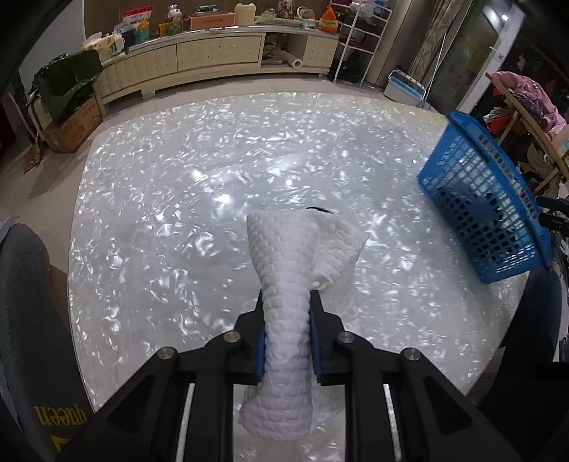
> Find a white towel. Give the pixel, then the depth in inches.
(x=285, y=284), 3.9 inches
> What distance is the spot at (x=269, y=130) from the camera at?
around 11.3 inches
